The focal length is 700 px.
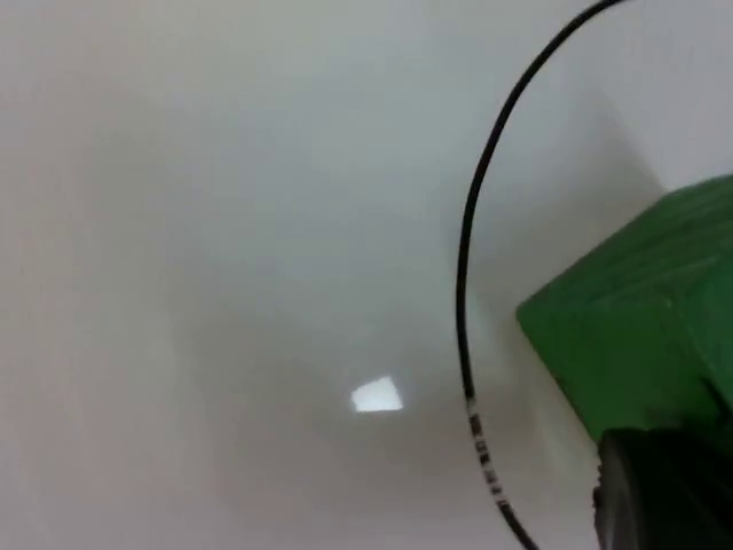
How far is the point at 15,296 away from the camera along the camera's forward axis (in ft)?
0.425

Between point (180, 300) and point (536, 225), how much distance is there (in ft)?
0.254

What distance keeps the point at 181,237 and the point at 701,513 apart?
0.327 ft

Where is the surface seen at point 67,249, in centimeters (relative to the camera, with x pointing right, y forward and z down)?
(-5.7, 13.2, -0.7)

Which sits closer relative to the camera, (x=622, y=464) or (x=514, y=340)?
(x=622, y=464)

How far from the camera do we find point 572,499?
15.2 centimetres

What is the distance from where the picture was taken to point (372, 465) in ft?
0.469

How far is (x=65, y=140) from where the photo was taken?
13.3 cm

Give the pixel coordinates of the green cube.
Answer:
(641, 343)

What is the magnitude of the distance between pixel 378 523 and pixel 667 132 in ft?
0.359

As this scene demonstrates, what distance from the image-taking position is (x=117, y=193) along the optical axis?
13.5cm

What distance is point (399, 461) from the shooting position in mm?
144

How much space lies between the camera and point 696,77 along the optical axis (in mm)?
168

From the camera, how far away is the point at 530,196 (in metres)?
0.155

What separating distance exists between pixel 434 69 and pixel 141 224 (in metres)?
0.070

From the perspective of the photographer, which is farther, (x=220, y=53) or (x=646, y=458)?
(x=220, y=53)

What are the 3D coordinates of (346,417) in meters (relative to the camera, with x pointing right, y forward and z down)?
(-0.005, 0.142, 0.026)

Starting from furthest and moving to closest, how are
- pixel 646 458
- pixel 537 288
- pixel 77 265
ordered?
pixel 537 288, pixel 77 265, pixel 646 458
